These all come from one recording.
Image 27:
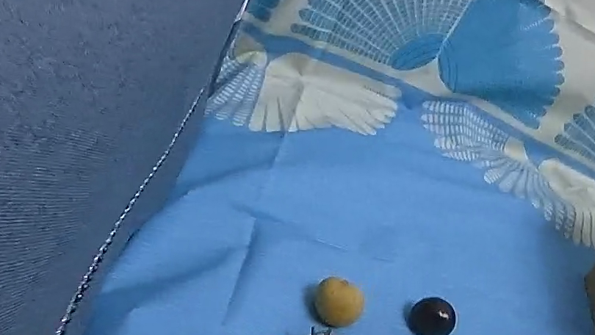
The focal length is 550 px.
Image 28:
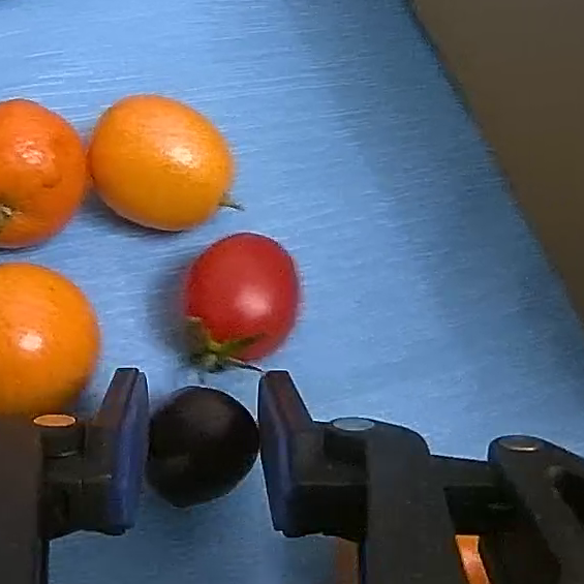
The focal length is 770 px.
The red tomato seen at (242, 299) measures 3 centimeters across.
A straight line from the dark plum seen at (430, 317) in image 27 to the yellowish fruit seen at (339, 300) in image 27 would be 6 centimeters long.
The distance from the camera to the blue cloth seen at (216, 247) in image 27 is 31 centimeters.
